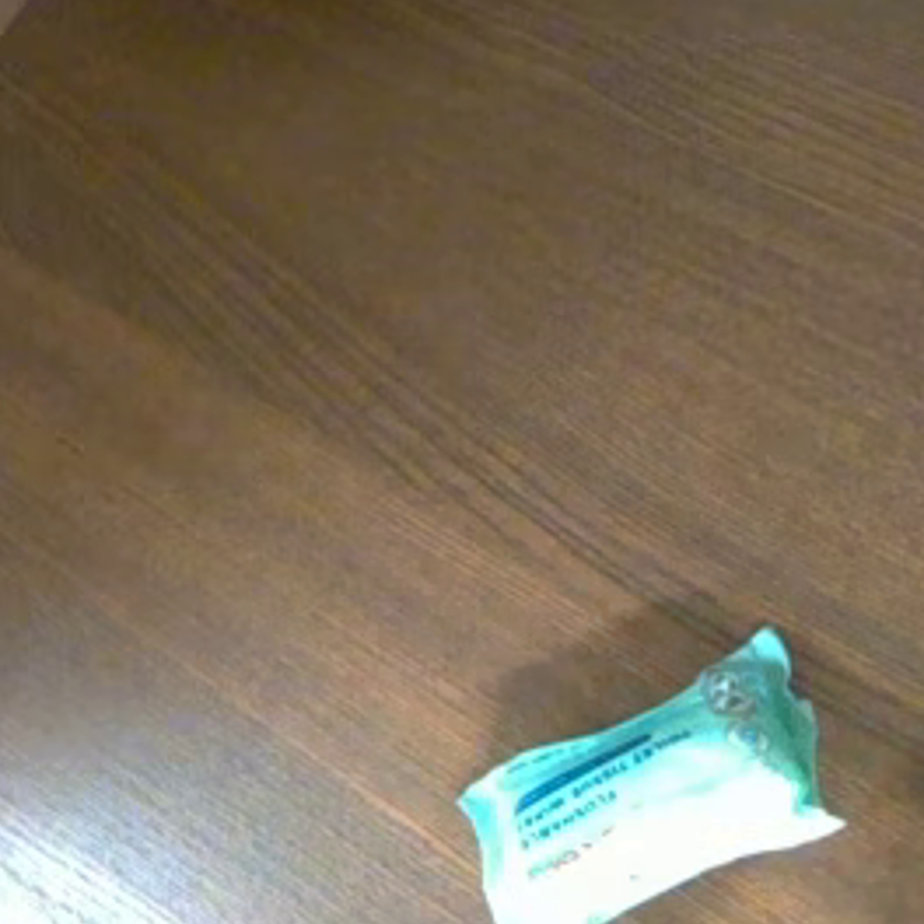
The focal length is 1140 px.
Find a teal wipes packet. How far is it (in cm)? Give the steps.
Pixel: (631, 806)
Opposite edges: (489, 899), (813, 733)
Size in the image = √((813 − 489)² + (899 − 733)²) = 364 px
Real size ≈ 11.2 cm
Depth = focal length × real size ÷ size in the image = 1140 × 11.2 ÷ 364 = 35.1 cm
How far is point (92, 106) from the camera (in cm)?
50.9
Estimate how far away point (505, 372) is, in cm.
43.5
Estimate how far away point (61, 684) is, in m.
0.431
